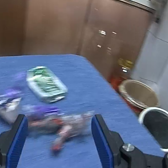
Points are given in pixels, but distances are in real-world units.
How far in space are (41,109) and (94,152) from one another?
0.484ft

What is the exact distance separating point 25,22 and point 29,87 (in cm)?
85.1

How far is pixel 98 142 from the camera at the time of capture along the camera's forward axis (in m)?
0.098

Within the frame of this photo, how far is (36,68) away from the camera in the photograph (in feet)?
1.446

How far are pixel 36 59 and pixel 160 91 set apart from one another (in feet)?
2.736

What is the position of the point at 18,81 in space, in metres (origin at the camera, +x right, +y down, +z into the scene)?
(-0.192, -0.006, 0.426)

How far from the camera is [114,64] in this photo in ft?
3.940

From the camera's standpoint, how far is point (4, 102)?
29.9 centimetres

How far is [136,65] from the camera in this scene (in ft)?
3.817

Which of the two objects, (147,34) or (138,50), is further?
(138,50)

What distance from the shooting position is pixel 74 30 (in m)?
1.076

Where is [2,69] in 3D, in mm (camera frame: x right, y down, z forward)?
(-258, -44, 449)

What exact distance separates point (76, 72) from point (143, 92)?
2.202ft

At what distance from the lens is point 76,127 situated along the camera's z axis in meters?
0.313

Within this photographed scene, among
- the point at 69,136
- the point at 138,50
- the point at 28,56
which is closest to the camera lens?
the point at 69,136

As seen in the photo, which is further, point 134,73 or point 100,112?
point 134,73

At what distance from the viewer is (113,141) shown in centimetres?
8.9

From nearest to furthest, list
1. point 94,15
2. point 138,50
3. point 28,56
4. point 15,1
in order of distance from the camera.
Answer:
point 28,56, point 15,1, point 94,15, point 138,50

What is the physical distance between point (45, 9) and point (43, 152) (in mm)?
1004

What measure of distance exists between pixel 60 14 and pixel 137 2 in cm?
55.0

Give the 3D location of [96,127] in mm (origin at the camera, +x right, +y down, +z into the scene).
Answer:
(9, 31, 107)

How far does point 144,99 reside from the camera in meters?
1.046

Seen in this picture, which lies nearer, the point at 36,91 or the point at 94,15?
the point at 36,91
